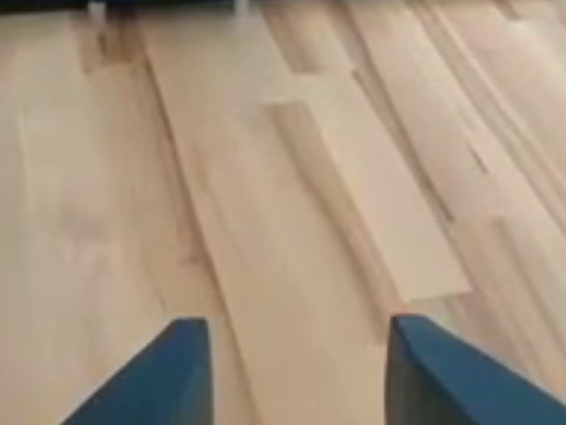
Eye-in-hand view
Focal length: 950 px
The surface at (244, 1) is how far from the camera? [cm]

Looks like 70.6 cm.

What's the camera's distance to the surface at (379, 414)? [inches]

17.9 in or so.

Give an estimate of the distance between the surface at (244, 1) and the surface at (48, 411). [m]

Approximately 0.378 m.

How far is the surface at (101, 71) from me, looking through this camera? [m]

Its depth is about 0.633 m.

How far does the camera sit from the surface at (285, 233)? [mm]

I'd say 538 mm.

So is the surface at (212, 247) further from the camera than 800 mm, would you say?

no

